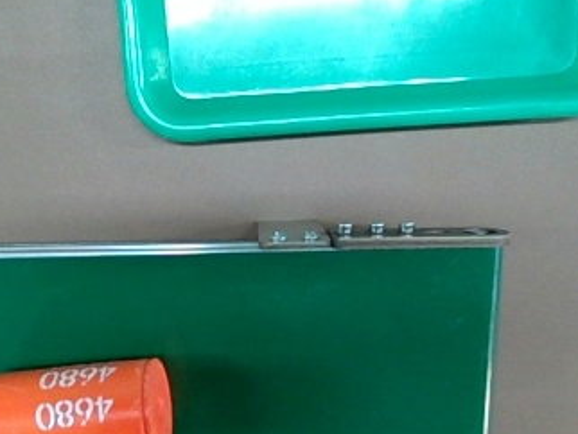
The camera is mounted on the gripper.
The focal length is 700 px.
Ranking the orange cylinder located at (x=72, y=411) and point (x=262, y=216) by depth, the farther comes out as point (x=262, y=216).
Ranking point (x=61, y=311) and point (x=523, y=17) by depth, the farther comes out as point (x=523, y=17).
Ranking point (x=546, y=318) and point (x=219, y=384) by depth, the farther comes out as point (x=546, y=318).
